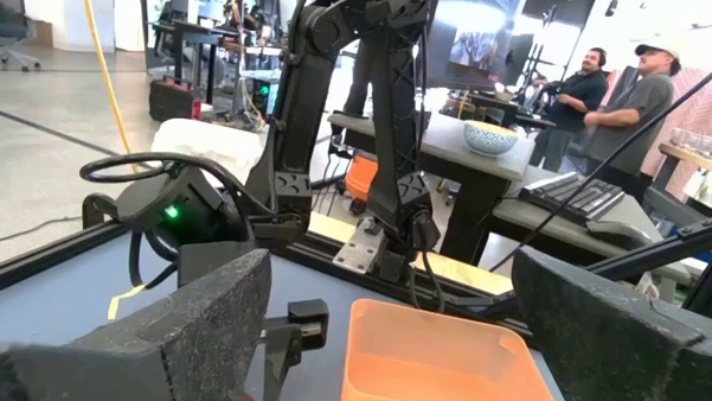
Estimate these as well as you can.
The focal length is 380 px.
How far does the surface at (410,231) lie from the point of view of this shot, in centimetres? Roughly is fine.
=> 51 cm
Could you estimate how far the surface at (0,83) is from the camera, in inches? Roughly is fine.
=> 155 in
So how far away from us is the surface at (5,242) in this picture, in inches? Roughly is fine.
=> 71 in
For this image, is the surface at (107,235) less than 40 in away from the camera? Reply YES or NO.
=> YES
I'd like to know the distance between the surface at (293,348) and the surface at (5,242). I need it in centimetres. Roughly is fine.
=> 218 cm
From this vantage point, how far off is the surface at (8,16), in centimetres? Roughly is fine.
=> 446 cm
